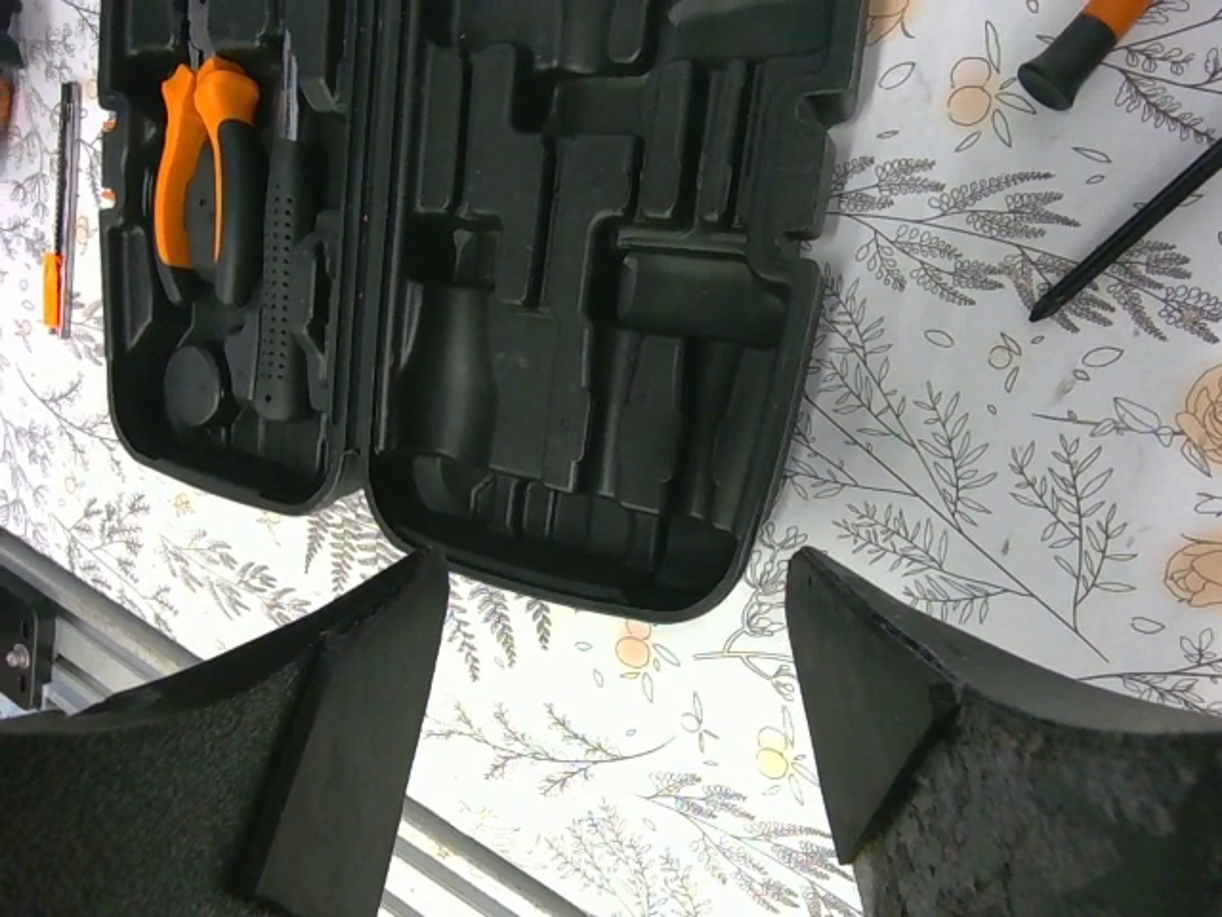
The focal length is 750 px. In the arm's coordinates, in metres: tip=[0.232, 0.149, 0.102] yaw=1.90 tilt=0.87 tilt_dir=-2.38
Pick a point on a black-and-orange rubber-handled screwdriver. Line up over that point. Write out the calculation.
Black-and-orange rubber-handled screwdriver: at (1051, 77)
Spot straight below the gripper: (726, 511)
Offset right in the image ~ 0.076 m
Offset up in the image ~ 0.108 m
Image right, in the arm's axes = (cos(yaw), sin(yaw)) = (cos(1.90), sin(1.90)) = (-0.323, 0.946)
Image up, in the arm's axes = (-sin(yaw), cos(yaw)) = (-0.946, -0.323)
Move = offset right * image right + offset up * image up = 0.076 * (-0.323, 0.946) + 0.108 * (-0.946, -0.323) = (-0.127, 0.037) m
Target = tip + move = (0.232, 0.149) + (-0.127, 0.037) = (0.105, 0.186) m
Length of the move = sqrt((-0.127)**2 + 0.037**2) = 0.132 m
Already lined up (within 0.02 m)? 0.132 >= 0.02, so no
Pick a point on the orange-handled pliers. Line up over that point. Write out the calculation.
Orange-handled pliers: at (210, 96)
Spot straight below the gripper: (726, 511)
Offset right in the image ~ -0.204 m
Offset up in the image ~ 0.147 m
Image right, in the arm's axes = (cos(yaw), sin(yaw)) = (cos(1.90), sin(1.90)) = (-0.323, 0.946)
Image up, in the arm's axes = (-sin(yaw), cos(yaw)) = (-0.946, -0.323)
Move = offset right * image right + offset up * image up = -0.204 * (-0.323, 0.946) + 0.147 * (-0.946, -0.323) = (-0.073, -0.240) m
Target = tip + move = (0.232, 0.149) + (-0.073, -0.240) = (0.159, -0.091) m
Length of the move = sqrt((-0.073)**2 + (-0.240)**2) = 0.251 m
Already lined up (within 0.02 m)? 0.251 >= 0.02, so no
